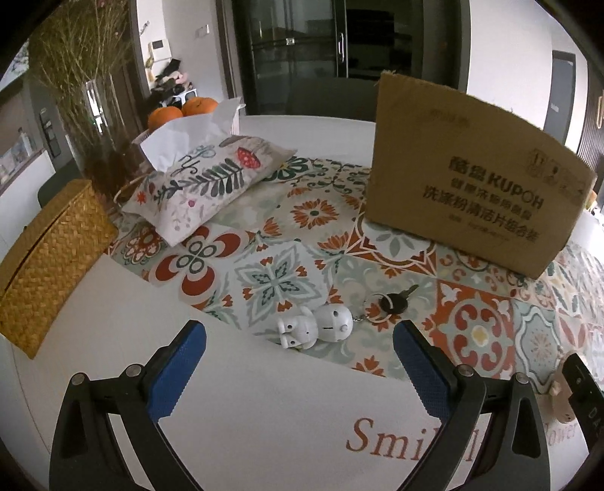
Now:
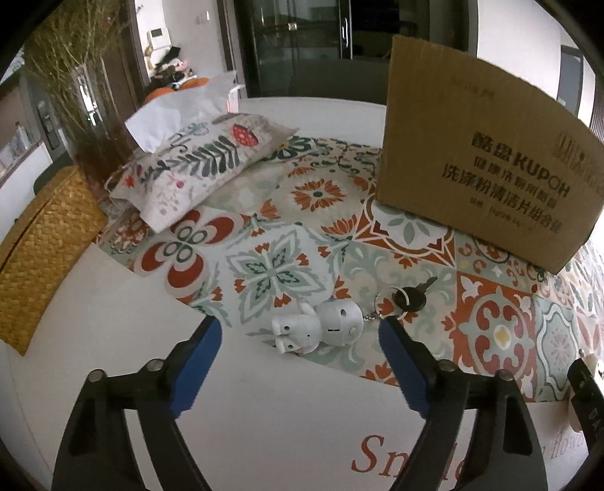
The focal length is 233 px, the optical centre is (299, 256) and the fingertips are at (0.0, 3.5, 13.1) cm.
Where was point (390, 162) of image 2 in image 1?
[377, 185]
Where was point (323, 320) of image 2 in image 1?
[319, 320]
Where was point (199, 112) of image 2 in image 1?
[206, 135]
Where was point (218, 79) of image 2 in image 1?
[224, 104]
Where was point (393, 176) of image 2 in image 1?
[380, 197]
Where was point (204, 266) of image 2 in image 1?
[215, 277]
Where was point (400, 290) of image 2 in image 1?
[385, 296]
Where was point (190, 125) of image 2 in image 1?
[199, 147]
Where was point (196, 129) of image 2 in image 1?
[204, 151]
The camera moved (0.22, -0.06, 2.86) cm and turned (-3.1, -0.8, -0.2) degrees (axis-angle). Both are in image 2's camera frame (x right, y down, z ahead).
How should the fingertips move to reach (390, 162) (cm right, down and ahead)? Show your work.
In image 1: (377, 185)
Lens distortion: too large to triangulate
Depth ≈ 16.4 cm
Right of the camera ≈ 7.2 cm
Down from the camera ≈ -7.5 cm
Offset = (right, down, depth) - fingertips = (7.2, -7.5, 16.4) - (0.0, 3.5, 13.1) = (7.2, -11.0, 3.3) cm
Would the fingertips close on that exact spot? no
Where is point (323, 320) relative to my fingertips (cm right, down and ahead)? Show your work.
In image 1: (319, 320)
Lens distortion: small
Corrected for the turn = (319, 320) rotated by (3.1, 0.8, 0.2) degrees = (322, 307)
Disparity in y = 307 - 320 = -13 px
Pixels from centre = 307 - 256 = 51 px
Depth = (focal length × move down - pixels from centre × move ahead) / disparity = (233 × (-0.06) - 51 × 2.86) / (-13) = (-13.98 - 145.86) / (-13) = -159.84 / (-13) = 12.3 cm
Right of the camera = (x - centre x) × depth / focal length = (323 - 299) × 12.3 / 233 = 1.3 cm
Down from the camera = (y - centre y) × depth / focal length = (320 - 256) × 12.3 / 233 = 3.4 cm
Offset = (right, down, depth) - fingertips = (1.3, 3.4, 12.3) - (0.0, 3.5, 13.1) = (1.3, -0.1, -0.8) cm
Would the fingertips close on that exact spot? yes
